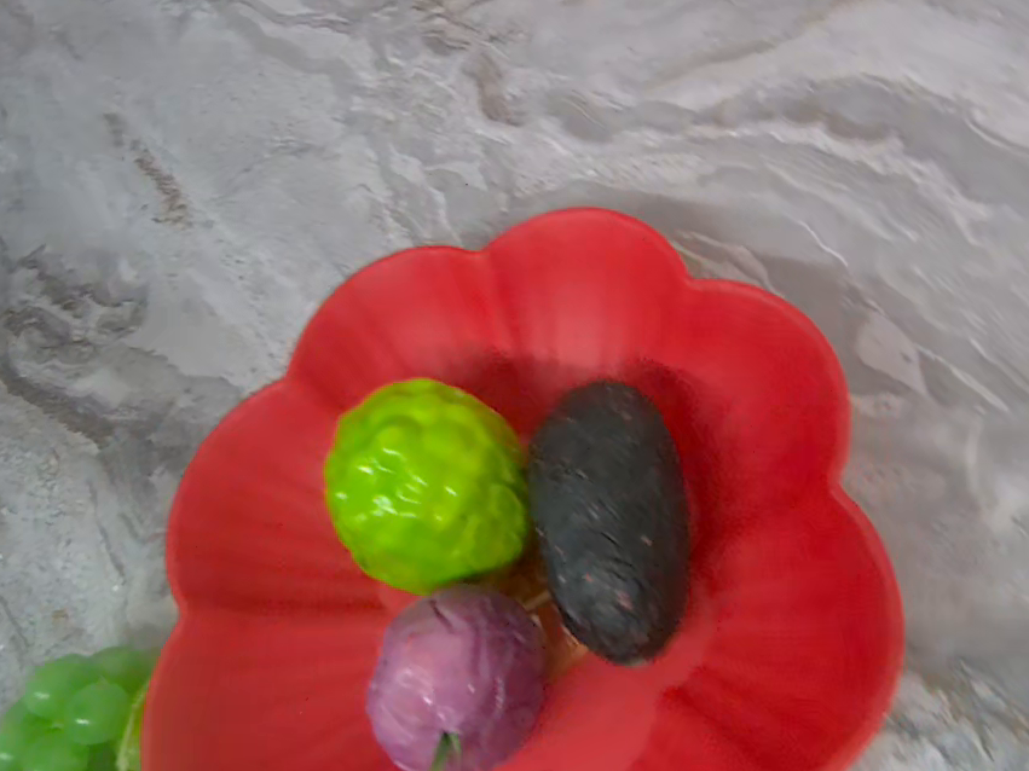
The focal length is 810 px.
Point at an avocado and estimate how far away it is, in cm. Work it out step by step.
Location: (606, 471)
Endpoints: (537, 535), (687, 512)
Apparent size = √((687 - 537)² + (535 - 512)²) = 152 px
Physical size ≈ 4.9 cm
Depth = focal length · physical size / apparent size = 810 · 4.9 / 152 = 26.1 cm
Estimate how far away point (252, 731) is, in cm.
27.9
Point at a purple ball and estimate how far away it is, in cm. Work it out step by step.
Location: (461, 659)
Endpoints: (378, 660), (541, 708)
Apparent size = √((541 - 378)² + (708 - 660)²) = 170 px
Physical size ≈ 5.3 cm
Depth = focal length · physical size / apparent size = 810 · 5.3 / 170 = 25.3 cm
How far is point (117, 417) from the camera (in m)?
0.391
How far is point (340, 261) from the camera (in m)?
0.399
